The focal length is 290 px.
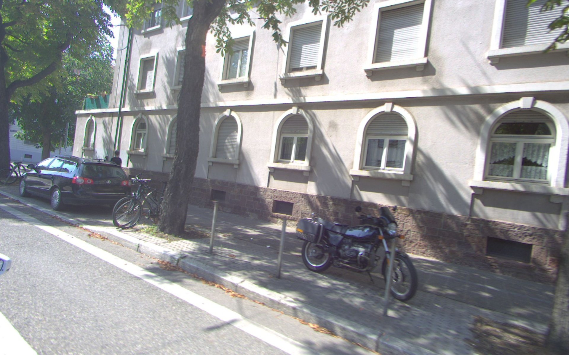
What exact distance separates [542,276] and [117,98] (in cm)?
1889

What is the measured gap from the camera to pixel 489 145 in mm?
6832

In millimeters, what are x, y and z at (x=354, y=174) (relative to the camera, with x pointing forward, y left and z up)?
(8508, -1994, 305)

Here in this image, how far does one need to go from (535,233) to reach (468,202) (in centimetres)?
135

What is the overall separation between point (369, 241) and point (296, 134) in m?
5.92

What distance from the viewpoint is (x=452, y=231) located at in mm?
7090

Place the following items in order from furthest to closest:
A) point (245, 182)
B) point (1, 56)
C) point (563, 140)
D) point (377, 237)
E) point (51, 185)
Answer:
1. point (1, 56)
2. point (245, 182)
3. point (51, 185)
4. point (563, 140)
5. point (377, 237)

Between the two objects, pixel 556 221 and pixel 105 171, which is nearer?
pixel 556 221

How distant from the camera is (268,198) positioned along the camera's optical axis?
33.1 ft

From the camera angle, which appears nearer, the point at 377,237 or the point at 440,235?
the point at 377,237

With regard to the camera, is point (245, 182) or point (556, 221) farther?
point (245, 182)

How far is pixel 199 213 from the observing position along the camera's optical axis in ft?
33.1

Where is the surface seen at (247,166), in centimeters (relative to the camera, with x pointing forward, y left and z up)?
(1078, 143, 68)

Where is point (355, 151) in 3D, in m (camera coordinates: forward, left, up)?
(8.59, -2.04, 0.96)

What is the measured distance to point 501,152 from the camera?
6.92 metres

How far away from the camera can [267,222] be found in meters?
9.74

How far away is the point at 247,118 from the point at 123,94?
360 inches

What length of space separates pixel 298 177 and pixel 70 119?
27.0m

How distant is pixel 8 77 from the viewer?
44.0ft

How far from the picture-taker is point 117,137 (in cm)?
1585

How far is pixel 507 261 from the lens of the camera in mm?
6484

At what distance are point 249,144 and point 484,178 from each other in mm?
7260

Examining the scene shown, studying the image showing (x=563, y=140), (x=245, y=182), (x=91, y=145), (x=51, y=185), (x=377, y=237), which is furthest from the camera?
(x=91, y=145)
